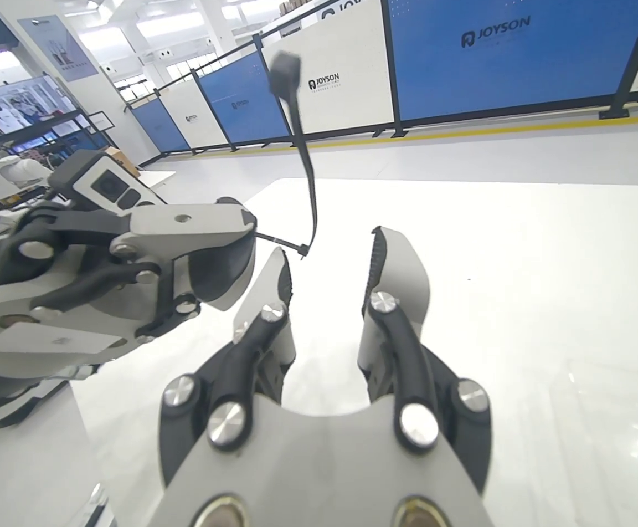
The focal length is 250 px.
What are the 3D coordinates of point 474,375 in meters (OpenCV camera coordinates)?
(0.140, 0.099, 0.211)

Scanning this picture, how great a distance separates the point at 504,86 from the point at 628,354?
1.985 m

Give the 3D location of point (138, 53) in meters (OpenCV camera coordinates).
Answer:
(-2.853, -3.377, 4.083)

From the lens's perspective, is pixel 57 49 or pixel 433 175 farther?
pixel 57 49

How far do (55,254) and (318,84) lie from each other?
2.552 meters

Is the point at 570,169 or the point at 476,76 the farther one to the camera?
the point at 476,76

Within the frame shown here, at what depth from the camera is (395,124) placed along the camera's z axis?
1.981m

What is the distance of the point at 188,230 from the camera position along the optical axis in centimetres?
11.7

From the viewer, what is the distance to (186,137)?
3.852 metres

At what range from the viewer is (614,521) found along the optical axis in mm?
133

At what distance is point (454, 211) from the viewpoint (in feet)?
1.174

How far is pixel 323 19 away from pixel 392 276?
8.033 feet

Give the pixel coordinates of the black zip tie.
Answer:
(310, 194)

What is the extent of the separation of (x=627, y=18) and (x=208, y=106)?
12.053 ft

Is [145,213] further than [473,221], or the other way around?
[473,221]

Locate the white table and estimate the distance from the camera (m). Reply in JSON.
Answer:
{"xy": [498, 241], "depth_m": 0.292}

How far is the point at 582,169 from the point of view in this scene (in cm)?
106.0

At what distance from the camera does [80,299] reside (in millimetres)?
113

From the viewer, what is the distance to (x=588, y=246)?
0.241 metres
